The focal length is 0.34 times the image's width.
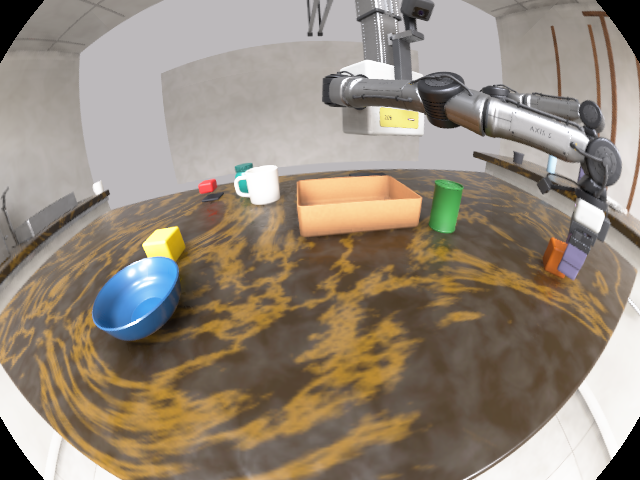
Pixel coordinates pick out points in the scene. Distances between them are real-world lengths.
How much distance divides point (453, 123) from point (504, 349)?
0.398 m

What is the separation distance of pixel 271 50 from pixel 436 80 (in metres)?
5.600

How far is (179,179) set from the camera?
199.26 inches

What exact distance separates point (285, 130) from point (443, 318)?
5.491 metres

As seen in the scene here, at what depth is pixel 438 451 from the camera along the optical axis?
0.308 feet

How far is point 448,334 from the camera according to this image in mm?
192

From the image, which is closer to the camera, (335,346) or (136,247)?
(335,346)

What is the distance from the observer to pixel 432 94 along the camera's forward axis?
305mm

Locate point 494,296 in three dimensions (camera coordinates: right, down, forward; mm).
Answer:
(234, 76, 224)

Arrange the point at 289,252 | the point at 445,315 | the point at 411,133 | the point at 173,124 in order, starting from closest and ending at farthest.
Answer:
the point at 445,315 < the point at 289,252 < the point at 411,133 < the point at 173,124

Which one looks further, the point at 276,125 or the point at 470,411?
the point at 276,125

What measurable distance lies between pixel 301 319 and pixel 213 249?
0.234m

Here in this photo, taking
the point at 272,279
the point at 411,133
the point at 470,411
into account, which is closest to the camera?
the point at 470,411

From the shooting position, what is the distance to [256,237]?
400 millimetres

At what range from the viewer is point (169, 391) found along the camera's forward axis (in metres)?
0.143

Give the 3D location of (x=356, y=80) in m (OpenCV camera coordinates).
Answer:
(0.098, -0.428, 0.478)

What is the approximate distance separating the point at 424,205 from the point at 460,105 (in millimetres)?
264

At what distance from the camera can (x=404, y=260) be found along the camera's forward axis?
1.025ft

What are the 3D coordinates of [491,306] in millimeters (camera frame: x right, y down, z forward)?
(217, 84, 211)

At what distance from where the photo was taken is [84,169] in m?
1.783

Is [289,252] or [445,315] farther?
[289,252]

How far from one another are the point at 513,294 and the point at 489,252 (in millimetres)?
109

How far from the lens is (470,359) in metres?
0.160
